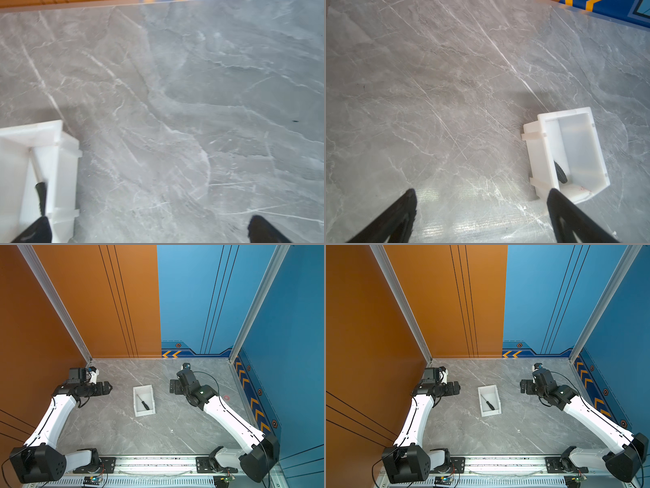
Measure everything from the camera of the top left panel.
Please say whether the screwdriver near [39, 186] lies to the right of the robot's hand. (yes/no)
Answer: No.
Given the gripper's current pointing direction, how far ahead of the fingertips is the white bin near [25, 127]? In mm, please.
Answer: 207 millimetres.
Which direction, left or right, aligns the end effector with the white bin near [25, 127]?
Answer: Left.
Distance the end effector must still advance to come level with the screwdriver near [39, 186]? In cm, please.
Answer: 19 centimetres.
